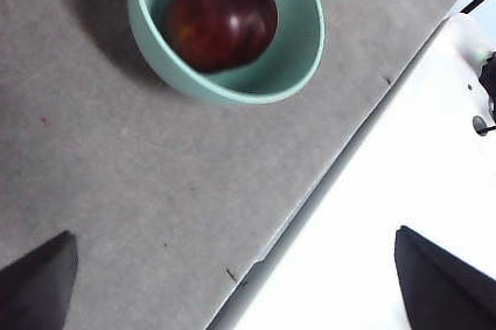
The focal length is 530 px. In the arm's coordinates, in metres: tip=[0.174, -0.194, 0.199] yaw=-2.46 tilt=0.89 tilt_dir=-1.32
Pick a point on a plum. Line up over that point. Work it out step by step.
Plum: pixel (222, 19)
Going straight down, the gripper lands at: (79, 306)
Error right in the picture ≈ 0.047 m
Error up in the picture ≈ 0.146 m
Picture right, in the arm's axes = (cos(yaw), sin(yaw)) = (cos(-2.46), sin(-2.46)) = (-0.777, -0.630)
Picture up, in the arm's axes = (-sin(yaw), cos(yaw)) = (0.630, -0.777)
Move = error right × picture right + error up × picture up = 0.047 × (-0.777, -0.630) + 0.146 × (0.630, -0.777) = (0.055, -0.143) m
Goal = tip + move = (0.174, -0.194) + (0.055, -0.143) = (0.229, -0.337) m
Distance to move = √(0.055² + (-0.143)²) = 0.153 m
Lined up before moving (within 0.02 m)? 0.153 ≥ 0.02, so no
